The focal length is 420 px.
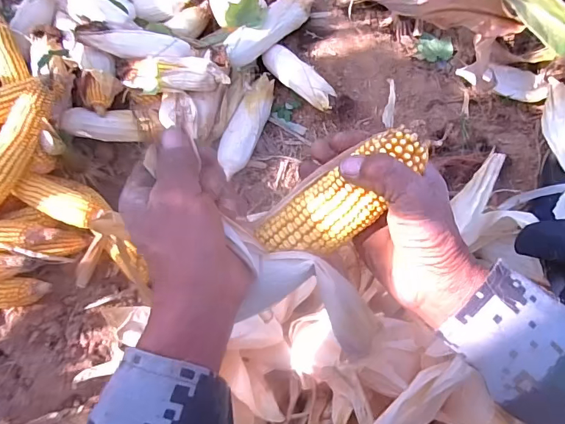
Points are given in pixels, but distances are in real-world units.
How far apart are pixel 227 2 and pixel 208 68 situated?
140 mm

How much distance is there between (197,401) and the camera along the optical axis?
262 mm

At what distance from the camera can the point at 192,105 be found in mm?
811

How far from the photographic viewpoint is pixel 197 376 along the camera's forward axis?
0.26 m

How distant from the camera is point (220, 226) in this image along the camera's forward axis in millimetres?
291

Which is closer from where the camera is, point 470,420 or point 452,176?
point 470,420

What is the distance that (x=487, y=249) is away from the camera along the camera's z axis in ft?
2.37

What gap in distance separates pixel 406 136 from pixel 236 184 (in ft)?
1.92

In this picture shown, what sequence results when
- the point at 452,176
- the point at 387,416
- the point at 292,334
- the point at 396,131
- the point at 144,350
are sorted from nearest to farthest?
1. the point at 144,350
2. the point at 396,131
3. the point at 387,416
4. the point at 292,334
5. the point at 452,176

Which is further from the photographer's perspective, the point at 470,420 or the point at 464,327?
the point at 470,420

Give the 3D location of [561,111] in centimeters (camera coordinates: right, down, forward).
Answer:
(50.8, -18.3, 71.4)

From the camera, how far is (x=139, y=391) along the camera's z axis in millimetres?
252

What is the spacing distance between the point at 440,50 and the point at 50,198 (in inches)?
32.72

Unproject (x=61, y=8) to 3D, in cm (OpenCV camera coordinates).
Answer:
(-46.5, -43.5, 93.5)

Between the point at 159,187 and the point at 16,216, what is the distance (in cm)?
65.6

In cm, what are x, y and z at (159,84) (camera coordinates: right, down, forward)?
(-22.8, -24.2, 81.6)

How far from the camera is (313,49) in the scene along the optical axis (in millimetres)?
877

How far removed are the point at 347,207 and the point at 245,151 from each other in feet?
1.78

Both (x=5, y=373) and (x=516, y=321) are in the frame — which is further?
(x=5, y=373)

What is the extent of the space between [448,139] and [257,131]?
37.5 centimetres

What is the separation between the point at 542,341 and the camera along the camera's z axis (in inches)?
10.24

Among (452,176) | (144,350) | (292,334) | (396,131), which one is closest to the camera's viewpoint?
(144,350)

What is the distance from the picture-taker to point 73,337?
79.0cm
